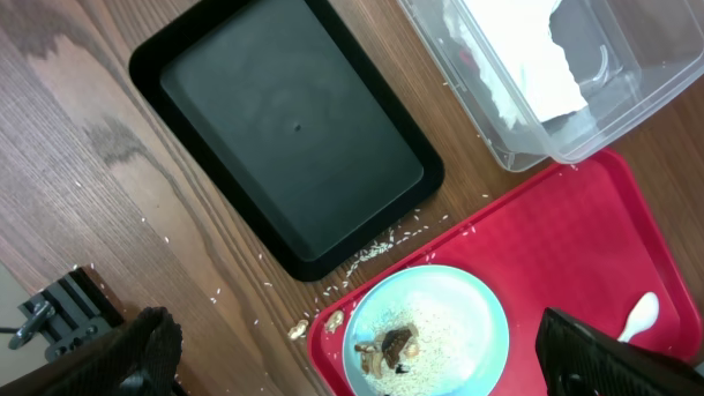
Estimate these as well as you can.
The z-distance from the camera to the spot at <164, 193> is 38.9 cm.
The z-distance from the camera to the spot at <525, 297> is 43.2 cm.
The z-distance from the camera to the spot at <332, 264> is 40.6 cm.
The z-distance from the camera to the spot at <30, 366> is 39.4 cm.
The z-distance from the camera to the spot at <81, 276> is 38.6 cm.
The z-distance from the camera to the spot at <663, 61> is 36.2 cm.
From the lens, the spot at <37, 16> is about 36.1 cm away.
